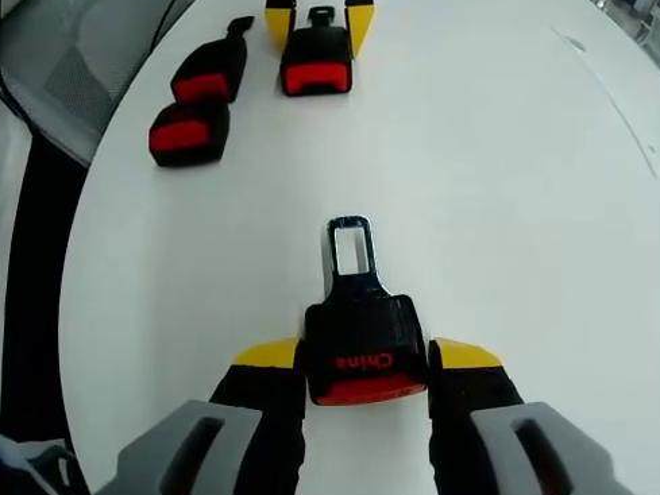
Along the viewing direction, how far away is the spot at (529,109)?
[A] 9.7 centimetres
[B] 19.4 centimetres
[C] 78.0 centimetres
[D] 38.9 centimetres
B
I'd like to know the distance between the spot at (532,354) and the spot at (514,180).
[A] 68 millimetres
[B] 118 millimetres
B
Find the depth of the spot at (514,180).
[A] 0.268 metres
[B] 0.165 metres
B
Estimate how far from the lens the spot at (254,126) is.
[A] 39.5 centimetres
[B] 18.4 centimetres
B
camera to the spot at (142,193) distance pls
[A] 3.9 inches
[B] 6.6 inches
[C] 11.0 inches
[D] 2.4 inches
B
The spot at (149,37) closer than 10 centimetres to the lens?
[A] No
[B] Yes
A
